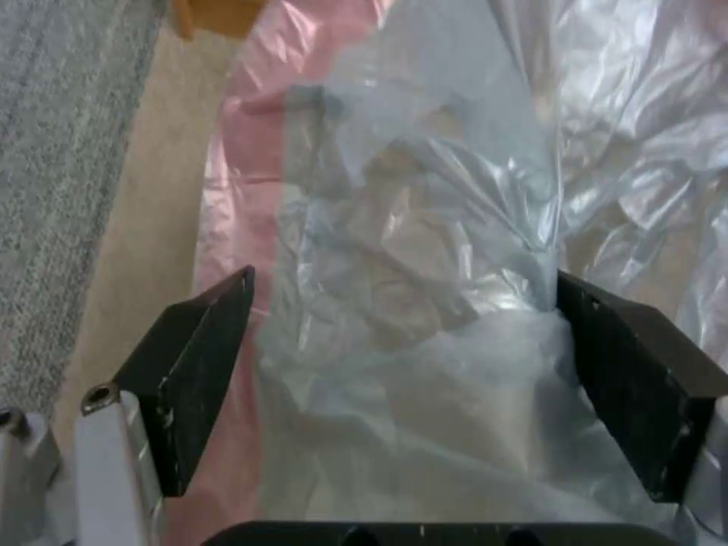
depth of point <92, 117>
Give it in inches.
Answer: Close to 14.2 inches.
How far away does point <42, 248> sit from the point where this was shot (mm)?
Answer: About 322 millimetres.
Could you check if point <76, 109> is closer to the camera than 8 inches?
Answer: No.
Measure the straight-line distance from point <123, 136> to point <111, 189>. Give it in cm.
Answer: roughly 4.4 centimetres
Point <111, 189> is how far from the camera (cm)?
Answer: About 34.7 centimetres from the camera.
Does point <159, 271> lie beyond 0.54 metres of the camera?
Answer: No.
